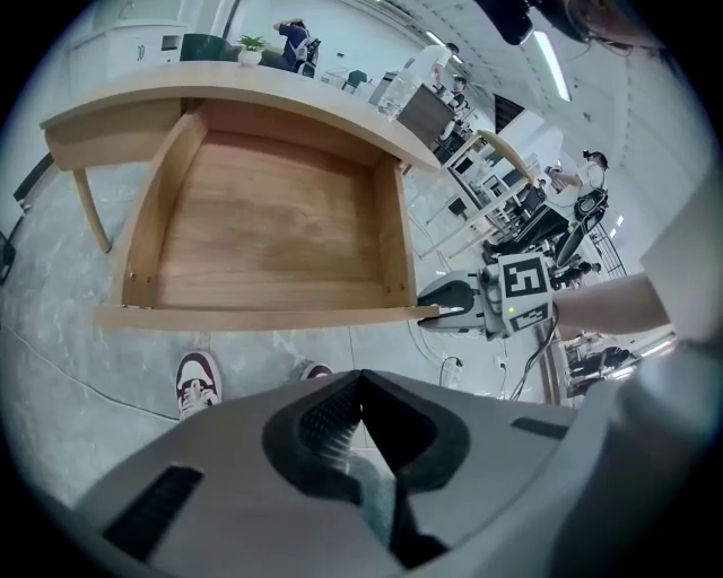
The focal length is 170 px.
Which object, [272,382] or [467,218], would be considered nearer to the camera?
[272,382]

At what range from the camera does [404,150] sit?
8.19 inches

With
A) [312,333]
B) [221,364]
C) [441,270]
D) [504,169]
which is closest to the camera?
[221,364]

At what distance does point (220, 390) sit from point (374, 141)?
1.813ft

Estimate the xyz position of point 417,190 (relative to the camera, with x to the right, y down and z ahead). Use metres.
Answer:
(0.538, -0.958, 1.486)

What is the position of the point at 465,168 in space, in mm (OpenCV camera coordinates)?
(2224, -2570, 2877)

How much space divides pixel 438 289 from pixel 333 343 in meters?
0.357

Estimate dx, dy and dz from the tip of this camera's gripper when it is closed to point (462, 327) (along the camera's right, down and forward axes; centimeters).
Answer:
(13.4, 0.3, 10.8)

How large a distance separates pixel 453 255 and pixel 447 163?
0.589 meters

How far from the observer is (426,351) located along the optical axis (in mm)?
672

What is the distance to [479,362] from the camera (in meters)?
0.842

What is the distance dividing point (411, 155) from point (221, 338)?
0.557m

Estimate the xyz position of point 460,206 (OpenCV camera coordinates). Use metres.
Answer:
(1.137, -0.956, 1.706)

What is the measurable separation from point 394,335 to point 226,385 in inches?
21.60

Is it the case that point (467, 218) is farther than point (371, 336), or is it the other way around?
point (467, 218)

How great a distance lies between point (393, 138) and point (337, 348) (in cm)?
52.5

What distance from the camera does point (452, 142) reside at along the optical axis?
330.9cm

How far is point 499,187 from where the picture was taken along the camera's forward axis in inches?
105.64

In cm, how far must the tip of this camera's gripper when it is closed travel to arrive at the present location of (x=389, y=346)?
51.5

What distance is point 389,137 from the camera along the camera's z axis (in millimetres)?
210

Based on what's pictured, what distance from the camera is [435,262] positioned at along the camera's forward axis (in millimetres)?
1014

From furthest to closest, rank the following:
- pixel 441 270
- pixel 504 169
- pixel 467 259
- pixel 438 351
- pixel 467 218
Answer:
pixel 504 169 → pixel 467 218 → pixel 467 259 → pixel 441 270 → pixel 438 351

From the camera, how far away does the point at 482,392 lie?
0.776m

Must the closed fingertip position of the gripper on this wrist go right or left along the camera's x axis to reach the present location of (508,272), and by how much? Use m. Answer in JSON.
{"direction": "right", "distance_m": 0.180}

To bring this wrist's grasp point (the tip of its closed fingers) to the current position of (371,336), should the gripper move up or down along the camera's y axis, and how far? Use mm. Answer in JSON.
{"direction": "down", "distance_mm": 114}

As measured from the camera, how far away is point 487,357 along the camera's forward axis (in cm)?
91.0

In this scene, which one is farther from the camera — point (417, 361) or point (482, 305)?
point (417, 361)
